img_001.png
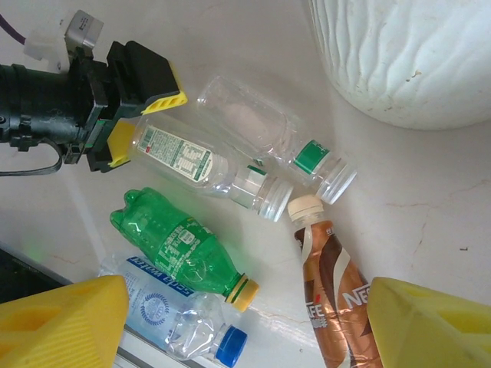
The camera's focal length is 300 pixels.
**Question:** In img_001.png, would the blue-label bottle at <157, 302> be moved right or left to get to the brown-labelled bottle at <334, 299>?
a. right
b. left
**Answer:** a

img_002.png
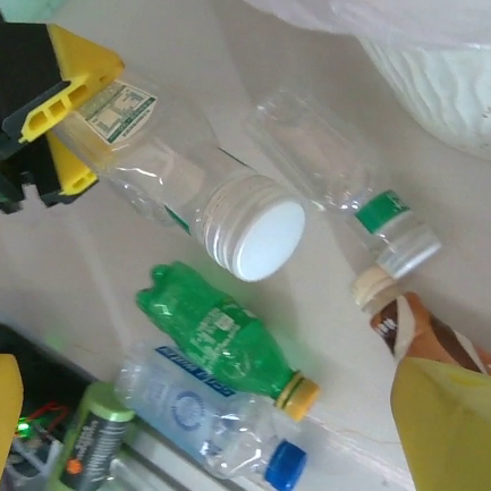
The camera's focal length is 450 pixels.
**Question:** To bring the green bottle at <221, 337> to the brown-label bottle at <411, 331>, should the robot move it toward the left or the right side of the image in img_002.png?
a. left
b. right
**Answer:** b

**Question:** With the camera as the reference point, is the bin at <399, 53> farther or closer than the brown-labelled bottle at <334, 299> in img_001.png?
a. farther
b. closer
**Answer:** b

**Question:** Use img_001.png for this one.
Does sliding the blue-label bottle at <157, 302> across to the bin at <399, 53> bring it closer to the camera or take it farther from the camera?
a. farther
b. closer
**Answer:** b

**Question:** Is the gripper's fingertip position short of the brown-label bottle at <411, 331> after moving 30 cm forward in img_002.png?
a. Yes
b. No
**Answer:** b

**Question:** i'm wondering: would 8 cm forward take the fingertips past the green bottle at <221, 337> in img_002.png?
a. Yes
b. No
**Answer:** b

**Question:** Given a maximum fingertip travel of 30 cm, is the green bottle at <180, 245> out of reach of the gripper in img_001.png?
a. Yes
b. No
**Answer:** b

